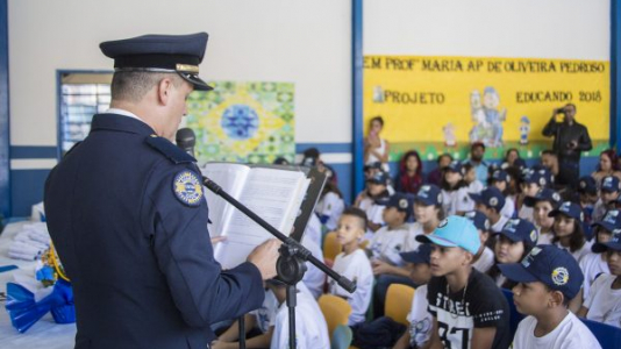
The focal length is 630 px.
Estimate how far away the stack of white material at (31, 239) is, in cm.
407.8
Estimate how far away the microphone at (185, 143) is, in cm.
229.7
